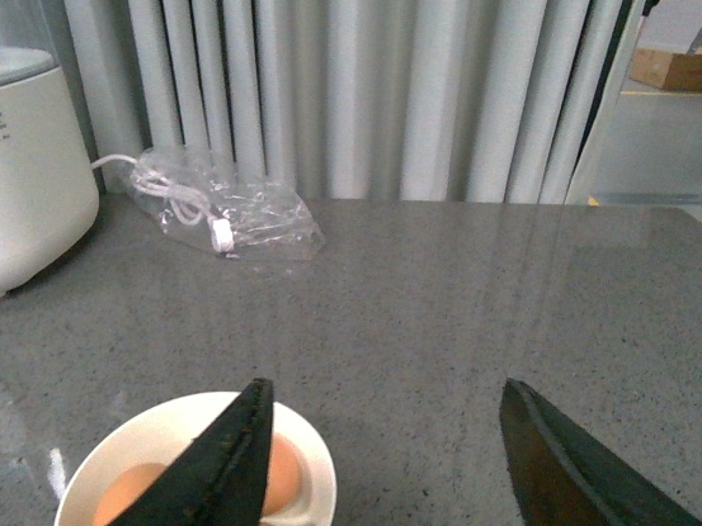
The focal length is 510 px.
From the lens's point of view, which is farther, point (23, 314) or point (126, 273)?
point (126, 273)

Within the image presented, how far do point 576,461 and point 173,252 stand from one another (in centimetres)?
48.5

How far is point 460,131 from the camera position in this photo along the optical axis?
612 mm

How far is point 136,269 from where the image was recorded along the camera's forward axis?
1.569ft

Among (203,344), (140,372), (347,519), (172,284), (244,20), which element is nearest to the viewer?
(347,519)

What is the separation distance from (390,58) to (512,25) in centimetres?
13.2

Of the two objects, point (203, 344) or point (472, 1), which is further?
point (472, 1)

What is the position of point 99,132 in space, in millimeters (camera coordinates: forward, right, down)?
(585, -293, -153)

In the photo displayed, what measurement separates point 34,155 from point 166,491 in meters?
0.421

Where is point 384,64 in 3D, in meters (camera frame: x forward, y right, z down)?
(0.579, 0.037, -0.225)

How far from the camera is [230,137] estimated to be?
59.8 cm

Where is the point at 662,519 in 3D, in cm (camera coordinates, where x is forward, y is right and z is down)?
(6.4, 4.0, 3.3)

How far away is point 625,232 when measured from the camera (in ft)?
1.882

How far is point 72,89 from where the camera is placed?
550 mm

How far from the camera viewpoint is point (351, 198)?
0.649 m

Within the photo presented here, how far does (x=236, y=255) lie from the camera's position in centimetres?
49.5

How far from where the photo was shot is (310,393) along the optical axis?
0.339 meters

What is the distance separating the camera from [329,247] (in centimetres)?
52.7

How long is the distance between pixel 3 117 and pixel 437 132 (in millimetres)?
425

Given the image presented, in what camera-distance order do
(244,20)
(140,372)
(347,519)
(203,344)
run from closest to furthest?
(347,519)
(140,372)
(203,344)
(244,20)

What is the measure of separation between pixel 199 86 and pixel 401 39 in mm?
229

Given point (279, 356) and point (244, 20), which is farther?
point (244, 20)

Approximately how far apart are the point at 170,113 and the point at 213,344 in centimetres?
31.5
